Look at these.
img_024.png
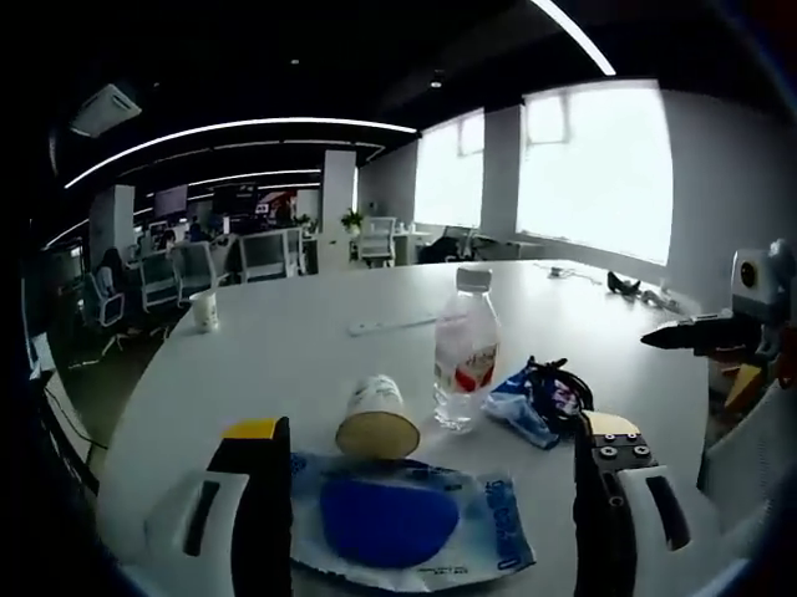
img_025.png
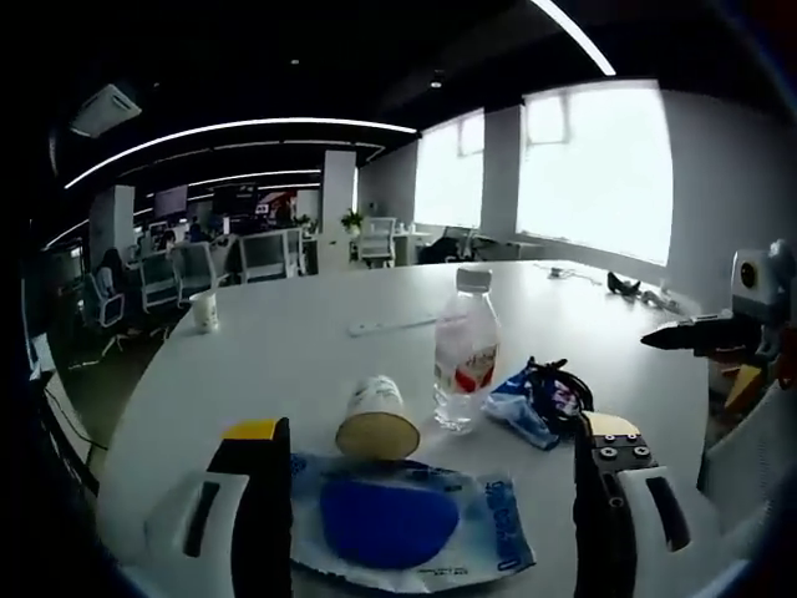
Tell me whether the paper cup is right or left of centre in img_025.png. Left
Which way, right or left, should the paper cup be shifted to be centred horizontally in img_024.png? Right
